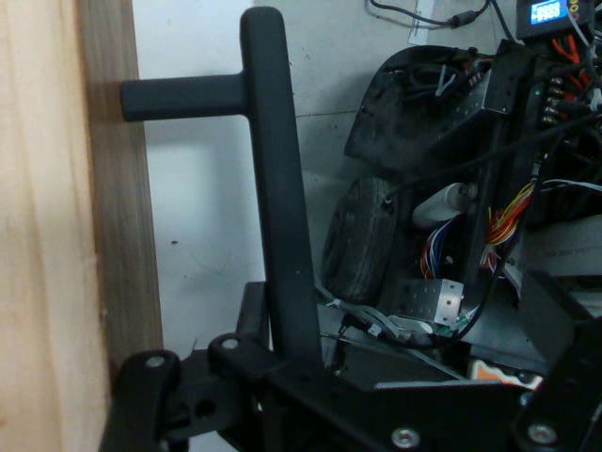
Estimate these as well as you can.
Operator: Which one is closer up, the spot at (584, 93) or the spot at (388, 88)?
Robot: the spot at (584, 93)
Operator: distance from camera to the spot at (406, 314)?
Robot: 581 mm
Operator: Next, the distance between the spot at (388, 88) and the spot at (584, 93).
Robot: 229 mm
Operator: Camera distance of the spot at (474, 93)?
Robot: 568 mm
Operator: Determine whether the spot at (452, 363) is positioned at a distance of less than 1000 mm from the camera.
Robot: yes
